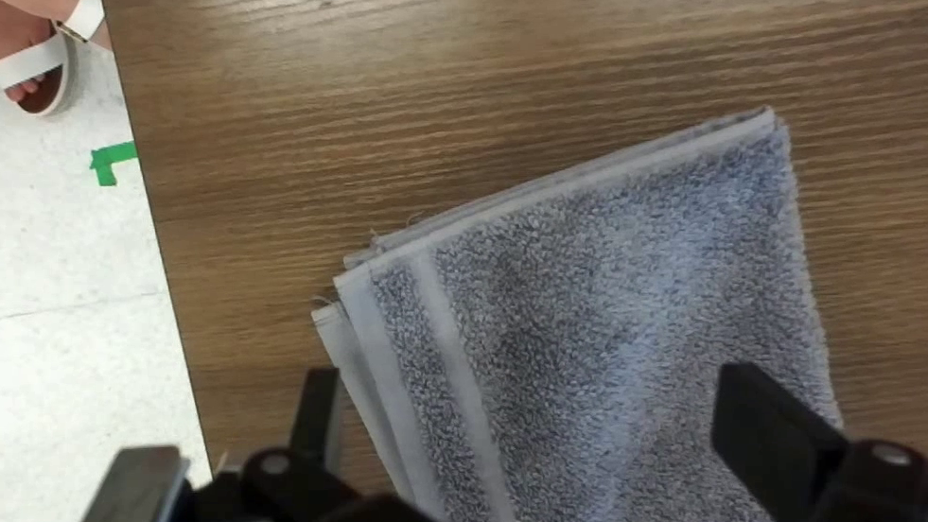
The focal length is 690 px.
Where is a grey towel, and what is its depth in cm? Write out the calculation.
Location: (542, 321)
Edge pixels: (360, 405), (819, 322)
Size in the image = √((819 − 360)² + (405 − 322)²) = 466 px
True size ≈ 19.1 cm
Distance = focal length × true size / size in the image = 690 × 19.1 / 466 = 28.3 cm
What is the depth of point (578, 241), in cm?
26.9
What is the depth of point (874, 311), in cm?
28.9
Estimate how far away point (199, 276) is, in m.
0.302
